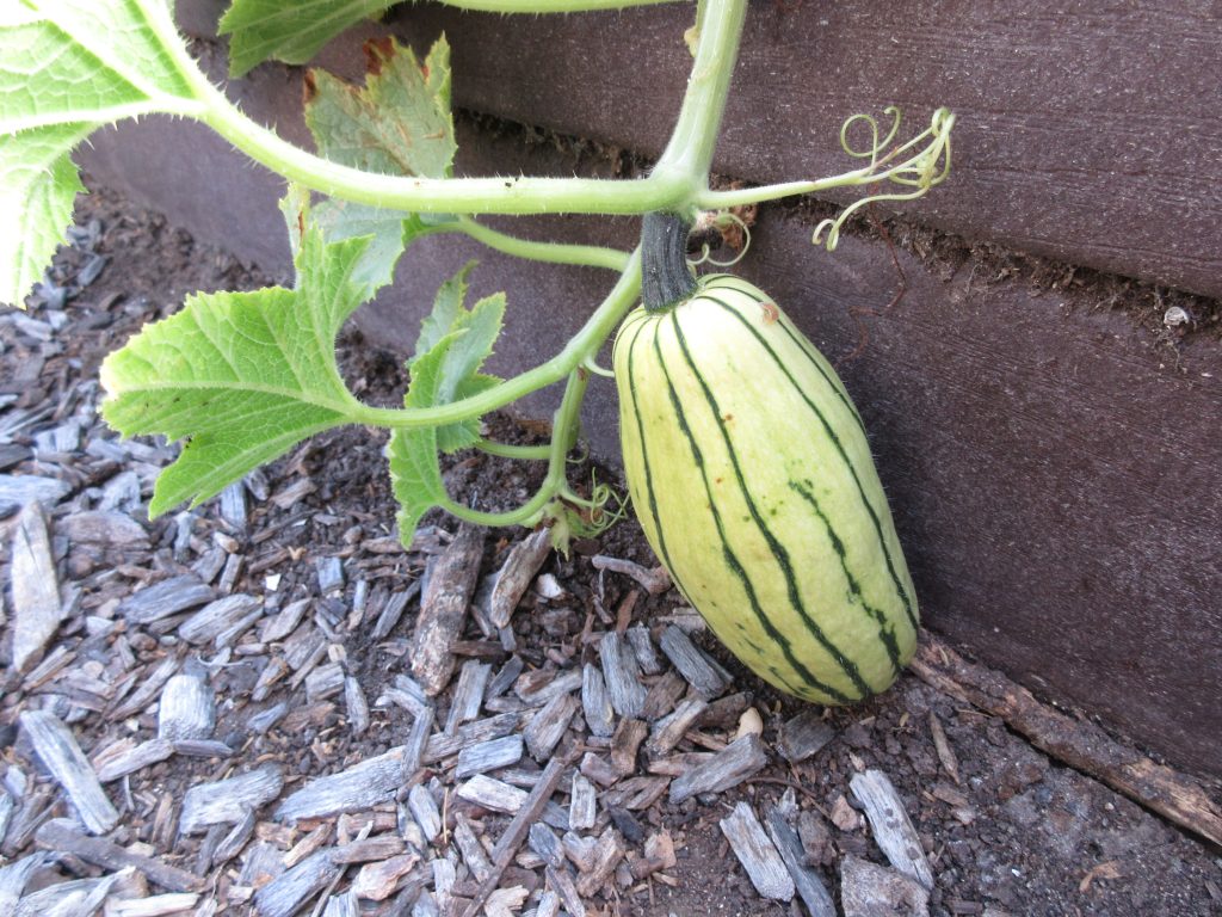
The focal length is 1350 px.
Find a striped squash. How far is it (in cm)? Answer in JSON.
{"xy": [765, 494], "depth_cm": 50.3}
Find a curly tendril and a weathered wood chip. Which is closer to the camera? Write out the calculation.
Curly tendril: at (894, 164), depth ≈ 53.0 cm
Weathered wood chip: at (446, 608), depth ≈ 65.4 cm
Compare the depths: 53.0 < 65.4
Answer: curly tendril
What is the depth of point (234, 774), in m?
0.609
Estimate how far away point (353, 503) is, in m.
0.752
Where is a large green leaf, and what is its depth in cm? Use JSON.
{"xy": [239, 374], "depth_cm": 51.9}
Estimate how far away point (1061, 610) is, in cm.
55.6
